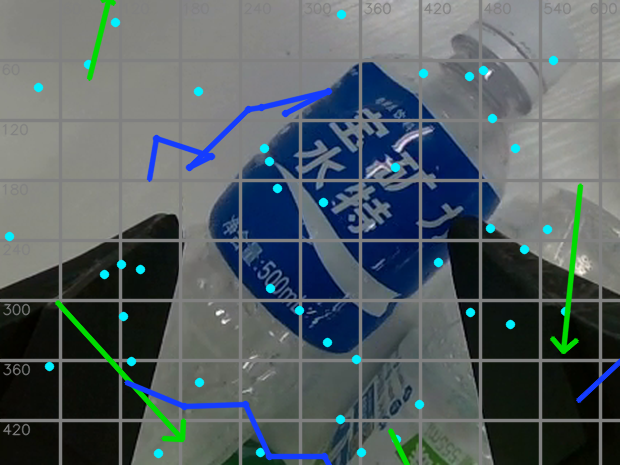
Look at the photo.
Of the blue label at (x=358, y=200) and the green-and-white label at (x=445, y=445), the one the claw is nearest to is the blue label.
